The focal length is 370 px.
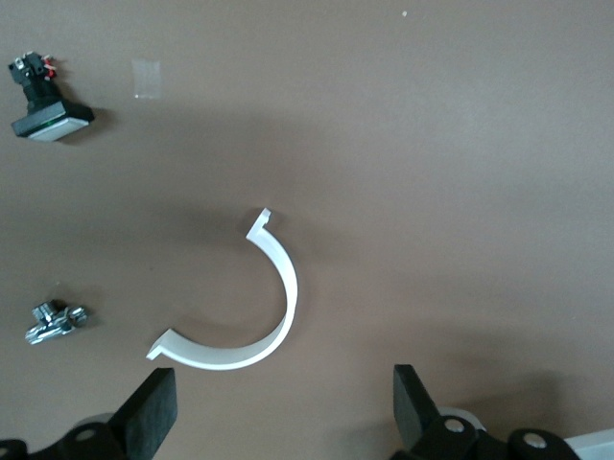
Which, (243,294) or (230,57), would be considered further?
(243,294)

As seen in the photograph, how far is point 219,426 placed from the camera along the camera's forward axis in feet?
1.372

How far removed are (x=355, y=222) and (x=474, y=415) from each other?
255 millimetres

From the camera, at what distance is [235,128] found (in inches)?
12.41

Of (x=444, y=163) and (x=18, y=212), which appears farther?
(x=18, y=212)

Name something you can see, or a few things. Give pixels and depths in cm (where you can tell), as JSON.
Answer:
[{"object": "pale cap", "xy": [59, 129], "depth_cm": 30.5}, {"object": "white half ring", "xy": [291, 309]}]

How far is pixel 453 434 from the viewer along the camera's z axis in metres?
0.100

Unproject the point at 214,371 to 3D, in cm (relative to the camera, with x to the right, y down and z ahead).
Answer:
(-10.2, 14.6, 39.4)

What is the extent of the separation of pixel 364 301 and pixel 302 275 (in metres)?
0.065

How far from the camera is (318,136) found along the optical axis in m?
0.314

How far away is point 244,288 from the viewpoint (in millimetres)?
362

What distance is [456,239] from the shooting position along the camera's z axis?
1.105 feet

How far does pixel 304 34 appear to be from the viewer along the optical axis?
11.43 inches

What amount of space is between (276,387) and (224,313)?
102 mm

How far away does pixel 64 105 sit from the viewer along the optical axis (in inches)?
11.49

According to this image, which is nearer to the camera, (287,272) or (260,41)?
(260,41)

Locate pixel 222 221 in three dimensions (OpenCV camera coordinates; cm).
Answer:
(-8.1, -1.1, 34.1)

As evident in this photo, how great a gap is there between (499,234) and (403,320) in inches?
4.73
